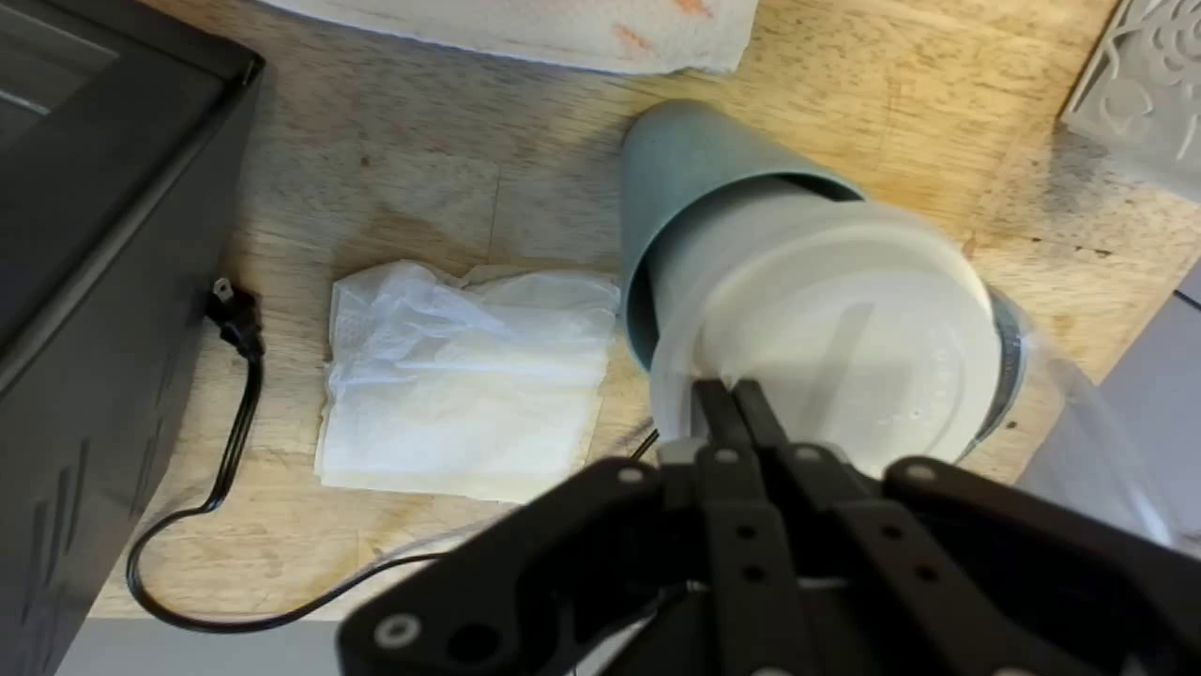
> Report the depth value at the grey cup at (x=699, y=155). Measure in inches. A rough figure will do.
9 in.
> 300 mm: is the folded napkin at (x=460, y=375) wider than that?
No.
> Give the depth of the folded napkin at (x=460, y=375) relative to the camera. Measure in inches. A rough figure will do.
15 in.
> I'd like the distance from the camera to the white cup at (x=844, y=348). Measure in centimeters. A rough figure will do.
16 cm.
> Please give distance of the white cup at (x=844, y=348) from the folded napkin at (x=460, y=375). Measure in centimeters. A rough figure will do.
25 cm.
